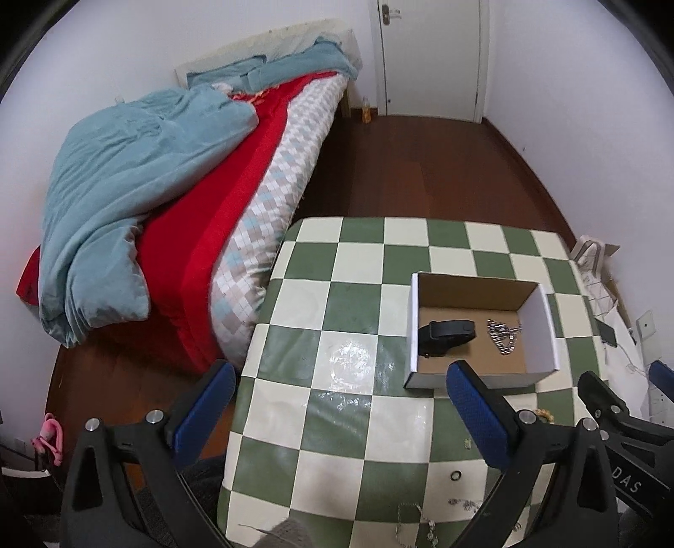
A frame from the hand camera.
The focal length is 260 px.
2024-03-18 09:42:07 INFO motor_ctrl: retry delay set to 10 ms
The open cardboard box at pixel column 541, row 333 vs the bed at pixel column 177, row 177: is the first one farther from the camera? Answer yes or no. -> no
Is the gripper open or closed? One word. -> Open
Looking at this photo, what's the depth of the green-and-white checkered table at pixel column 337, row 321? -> about 34.5 centimetres
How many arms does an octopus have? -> An octopus has eight arms.
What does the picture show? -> A bedroom with an unmade bed and a checkered table holding an open box and small jewelry-like items, with gripper jaws in the foreground.
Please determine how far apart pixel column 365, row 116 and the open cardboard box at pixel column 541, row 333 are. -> about 205.7 centimetres
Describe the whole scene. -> A table with a green-and-white checkered cover stands in a room with a dark reddish-brown floor, holding an open box and some small chains and beads. A bed with blue, red and patterned bedding is on the left, and a white door is at the back. Black gripper jaws with blue pads reach in from the bottom.
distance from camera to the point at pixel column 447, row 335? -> about 26.3 centimetres
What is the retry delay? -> 10 ms
